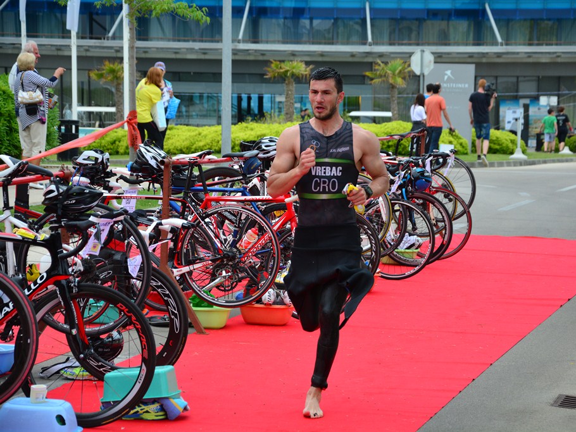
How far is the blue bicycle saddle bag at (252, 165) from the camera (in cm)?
1560.0
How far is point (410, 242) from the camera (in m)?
19.250
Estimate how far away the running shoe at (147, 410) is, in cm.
1033.0
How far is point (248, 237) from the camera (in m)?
14.613
